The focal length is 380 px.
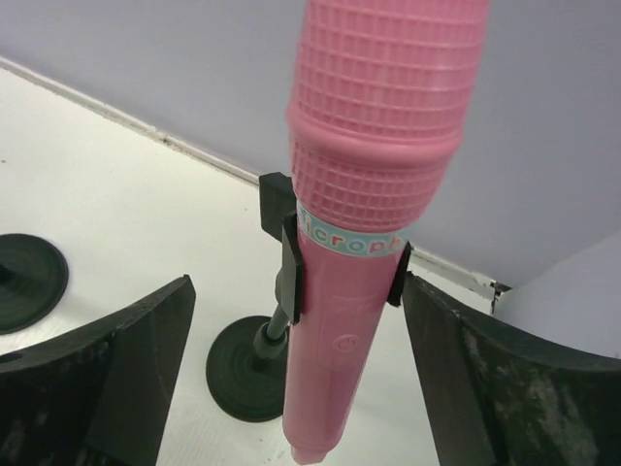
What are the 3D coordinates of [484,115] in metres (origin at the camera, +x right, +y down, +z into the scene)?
(0.158, -0.110, 0.348)

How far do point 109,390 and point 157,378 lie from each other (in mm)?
28

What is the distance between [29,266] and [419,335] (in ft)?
1.414

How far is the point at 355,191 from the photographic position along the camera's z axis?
0.094 meters

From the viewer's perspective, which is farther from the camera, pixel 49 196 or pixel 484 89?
pixel 49 196

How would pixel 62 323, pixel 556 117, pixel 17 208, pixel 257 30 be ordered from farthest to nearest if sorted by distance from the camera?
pixel 17 208
pixel 62 323
pixel 257 30
pixel 556 117

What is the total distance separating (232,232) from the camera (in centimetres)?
48.6

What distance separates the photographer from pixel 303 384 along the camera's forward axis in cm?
15.5

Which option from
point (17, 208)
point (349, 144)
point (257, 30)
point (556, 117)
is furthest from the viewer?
point (17, 208)

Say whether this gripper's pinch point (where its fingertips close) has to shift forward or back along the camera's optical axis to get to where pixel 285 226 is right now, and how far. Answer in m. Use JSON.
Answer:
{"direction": "back", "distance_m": 0.019}

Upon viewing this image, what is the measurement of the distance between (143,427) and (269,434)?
319 mm

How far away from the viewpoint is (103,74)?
19.64 inches

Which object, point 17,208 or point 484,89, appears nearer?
point 484,89

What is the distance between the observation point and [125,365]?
9.6cm

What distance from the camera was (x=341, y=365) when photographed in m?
0.143

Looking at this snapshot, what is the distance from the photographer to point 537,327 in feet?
1.492

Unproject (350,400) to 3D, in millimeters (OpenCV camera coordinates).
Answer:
(17, 73, 167)

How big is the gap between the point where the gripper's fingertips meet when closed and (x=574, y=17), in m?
0.278

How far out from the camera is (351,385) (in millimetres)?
156

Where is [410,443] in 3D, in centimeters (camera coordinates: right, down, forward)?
(10.6, 22.6, 41.1)

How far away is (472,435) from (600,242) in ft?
1.414

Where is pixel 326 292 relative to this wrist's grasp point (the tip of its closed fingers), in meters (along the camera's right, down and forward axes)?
(0.010, -0.001, -0.028)

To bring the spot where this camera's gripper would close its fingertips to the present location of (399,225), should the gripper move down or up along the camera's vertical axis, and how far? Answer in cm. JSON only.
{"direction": "up", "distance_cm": 2.2}

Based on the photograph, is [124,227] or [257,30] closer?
[257,30]

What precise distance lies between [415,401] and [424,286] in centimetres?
36.2

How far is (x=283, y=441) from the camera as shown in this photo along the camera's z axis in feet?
1.268

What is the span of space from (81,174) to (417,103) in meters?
0.512
